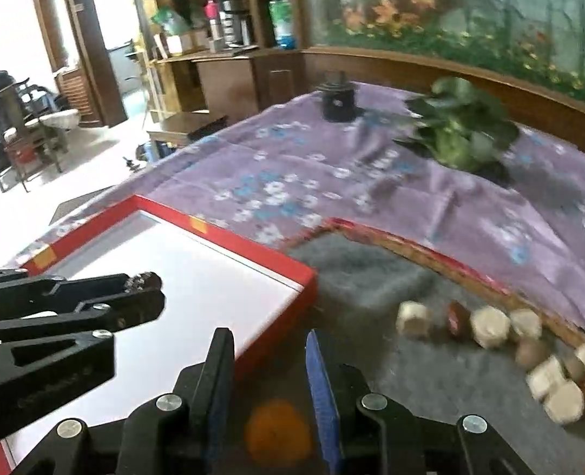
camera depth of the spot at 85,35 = 2.525 meters
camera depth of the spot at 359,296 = 0.250 meters
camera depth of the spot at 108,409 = 0.176 meters
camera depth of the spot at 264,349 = 0.204 meters
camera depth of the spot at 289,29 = 1.331 meters
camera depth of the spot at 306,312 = 0.239 meters
